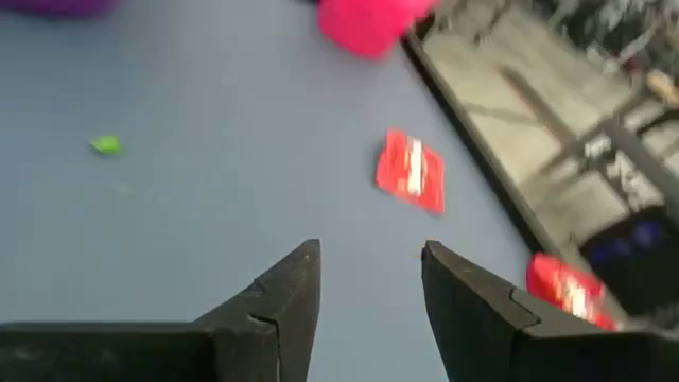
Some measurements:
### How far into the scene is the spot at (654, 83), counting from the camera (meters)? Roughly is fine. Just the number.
2.45

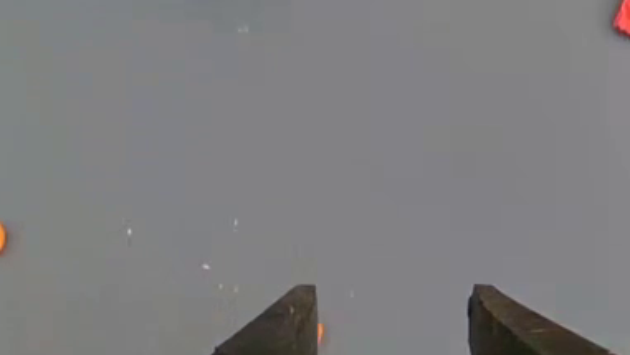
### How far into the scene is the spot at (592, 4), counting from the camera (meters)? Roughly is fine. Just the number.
0.29

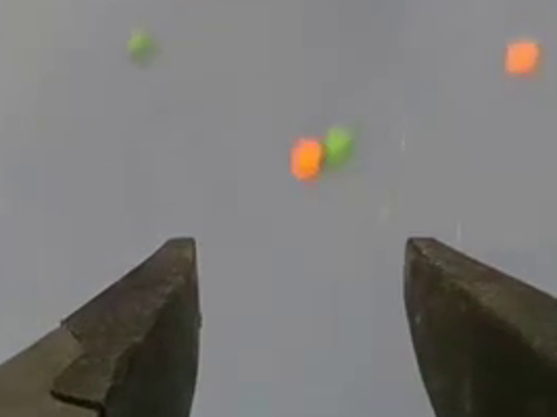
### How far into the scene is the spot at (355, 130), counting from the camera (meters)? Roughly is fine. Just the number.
0.36

